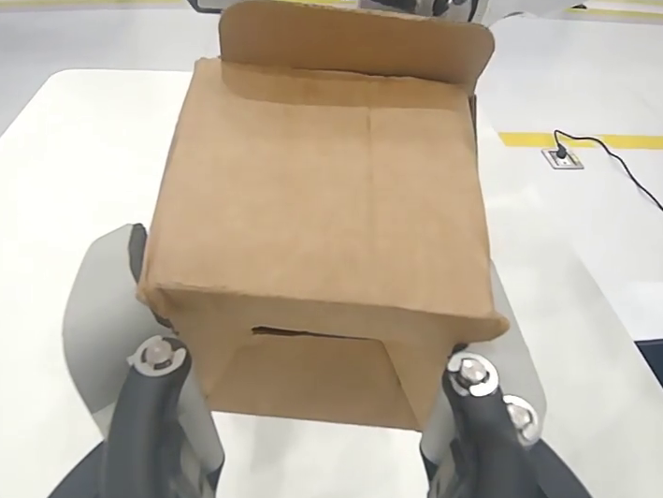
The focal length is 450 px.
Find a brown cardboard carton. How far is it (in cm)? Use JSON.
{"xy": [324, 203], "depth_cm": 10.4}
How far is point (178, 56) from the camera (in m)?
2.146
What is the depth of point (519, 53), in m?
2.324
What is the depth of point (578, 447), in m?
0.290
